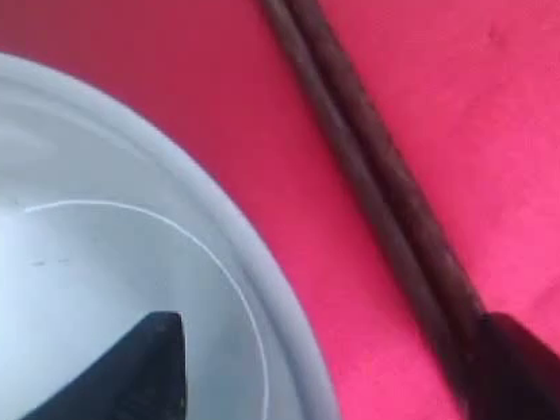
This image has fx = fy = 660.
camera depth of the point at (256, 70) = 14.1 centimeters
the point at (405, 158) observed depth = 13.3 centimeters
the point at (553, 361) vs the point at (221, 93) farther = the point at (221, 93)
